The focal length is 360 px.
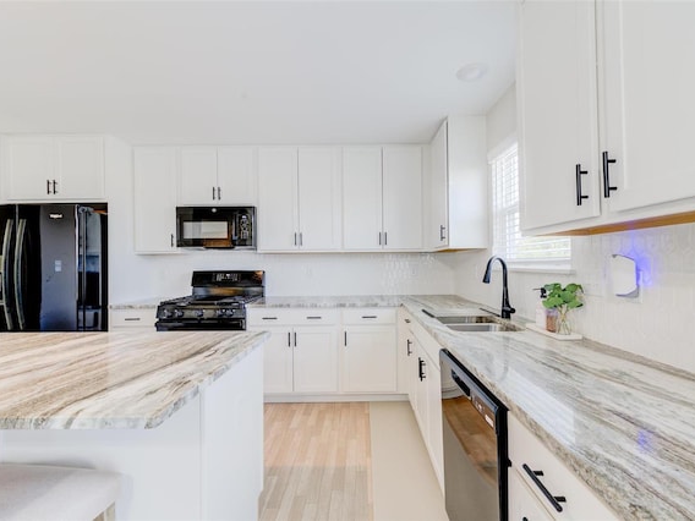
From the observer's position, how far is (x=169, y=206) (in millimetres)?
3501

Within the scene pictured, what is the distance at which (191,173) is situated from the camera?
348 cm

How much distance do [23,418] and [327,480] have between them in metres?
1.67

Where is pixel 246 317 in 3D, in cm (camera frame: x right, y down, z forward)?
(-87, 49, 312)

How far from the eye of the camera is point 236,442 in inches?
52.9

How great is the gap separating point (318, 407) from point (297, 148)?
7.81 feet

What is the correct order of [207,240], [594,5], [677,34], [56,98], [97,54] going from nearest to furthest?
[677,34] → [594,5] → [97,54] → [56,98] → [207,240]

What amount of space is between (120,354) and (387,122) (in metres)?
2.42

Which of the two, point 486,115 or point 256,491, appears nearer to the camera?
point 256,491

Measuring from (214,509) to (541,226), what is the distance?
1.46 m

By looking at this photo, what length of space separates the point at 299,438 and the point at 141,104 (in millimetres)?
2613

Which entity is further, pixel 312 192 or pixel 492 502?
pixel 312 192

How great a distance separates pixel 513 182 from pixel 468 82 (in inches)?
27.6

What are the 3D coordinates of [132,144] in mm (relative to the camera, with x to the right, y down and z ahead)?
(-2036, -1099, 3473)

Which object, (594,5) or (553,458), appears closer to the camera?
(553,458)

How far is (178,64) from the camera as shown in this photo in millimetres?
2045

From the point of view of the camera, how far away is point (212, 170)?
3.48m

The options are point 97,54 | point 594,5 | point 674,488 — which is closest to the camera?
point 674,488

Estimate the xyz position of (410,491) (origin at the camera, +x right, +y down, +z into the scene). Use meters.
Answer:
(0.35, 1.26, 1.93)

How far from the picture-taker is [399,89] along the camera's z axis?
7.62 feet

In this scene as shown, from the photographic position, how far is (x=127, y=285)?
3.41 m

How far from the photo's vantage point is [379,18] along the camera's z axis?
1655 mm

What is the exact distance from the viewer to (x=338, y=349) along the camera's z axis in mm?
3135
